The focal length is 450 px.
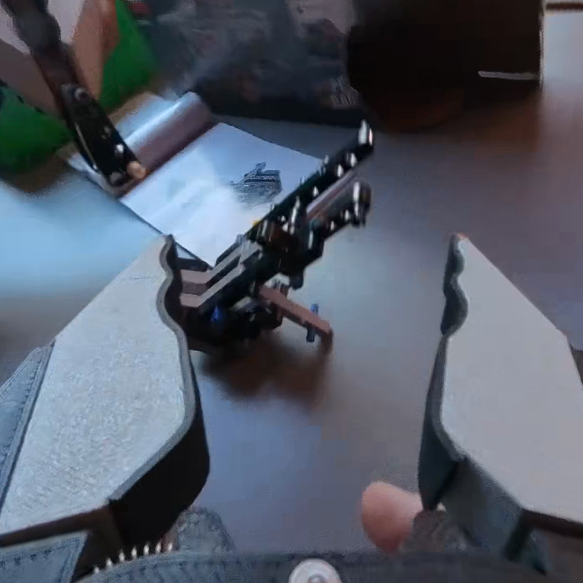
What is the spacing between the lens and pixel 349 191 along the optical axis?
0.526 ft

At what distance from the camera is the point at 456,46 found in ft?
1.052

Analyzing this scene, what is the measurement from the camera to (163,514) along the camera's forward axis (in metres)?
0.071

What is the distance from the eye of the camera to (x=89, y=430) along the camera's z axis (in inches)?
2.92

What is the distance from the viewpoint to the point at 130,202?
421 millimetres

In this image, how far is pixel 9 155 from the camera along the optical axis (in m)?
0.529

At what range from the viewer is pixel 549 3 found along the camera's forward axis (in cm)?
39.7

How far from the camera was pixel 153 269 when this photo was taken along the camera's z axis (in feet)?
0.375
